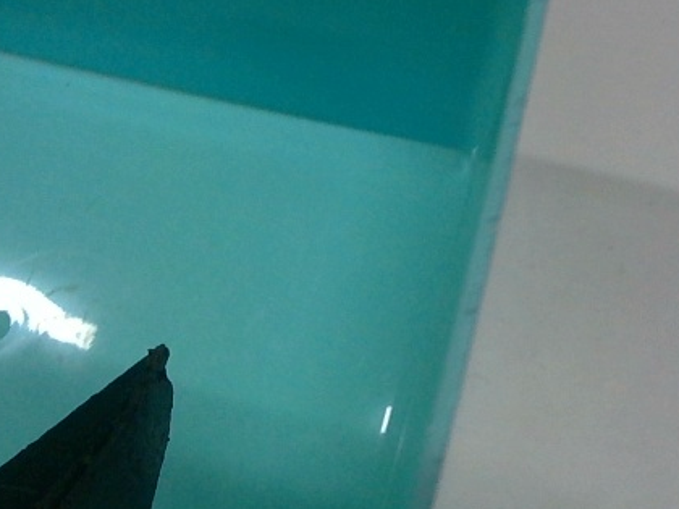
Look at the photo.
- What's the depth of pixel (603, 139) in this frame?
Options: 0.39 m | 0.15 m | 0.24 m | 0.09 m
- 0.24 m
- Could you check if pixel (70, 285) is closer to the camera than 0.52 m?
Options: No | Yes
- Yes
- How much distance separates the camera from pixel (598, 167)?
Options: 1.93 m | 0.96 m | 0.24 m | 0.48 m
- 0.24 m
